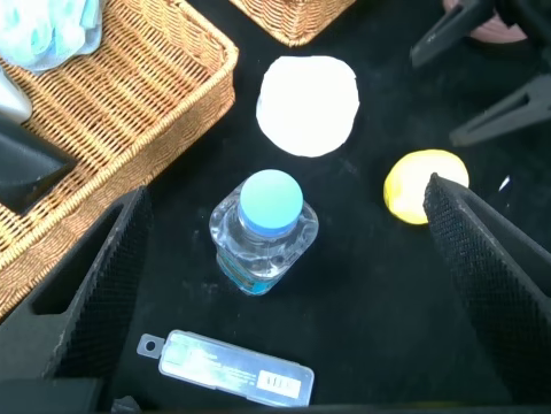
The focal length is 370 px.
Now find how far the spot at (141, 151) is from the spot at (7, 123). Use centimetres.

10.2 centimetres

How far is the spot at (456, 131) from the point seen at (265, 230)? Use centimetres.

18.8 centimetres

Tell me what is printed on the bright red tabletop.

The tabletop is black, not red, and no printing is visible on it.

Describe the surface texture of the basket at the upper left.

Woven wicker

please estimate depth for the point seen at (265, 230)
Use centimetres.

18.4 centimetres

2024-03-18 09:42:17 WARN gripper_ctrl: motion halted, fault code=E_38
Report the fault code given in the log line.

The fault code in the log line is E_38.

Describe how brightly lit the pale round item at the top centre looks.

Overexposed, nearly pure white

